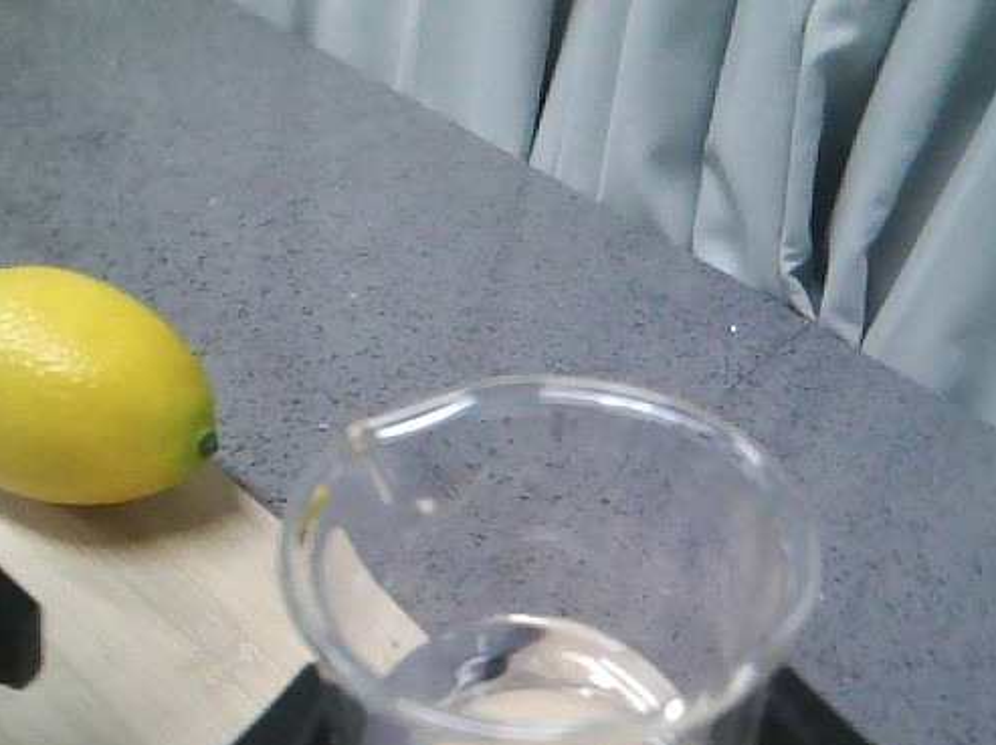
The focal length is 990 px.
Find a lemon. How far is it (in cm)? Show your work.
Location: (41, 374)
Endpoints: (57, 269), (57, 501)
Span in pixels = 501 - 269 = 232 px
Physical span ≈ 6.4 cm
Depth = focal length × physical span / span in pixels = 990 × 6.4 / 232 = 27.3 cm
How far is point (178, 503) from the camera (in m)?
0.31
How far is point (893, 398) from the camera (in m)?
0.50
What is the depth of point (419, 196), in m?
0.54
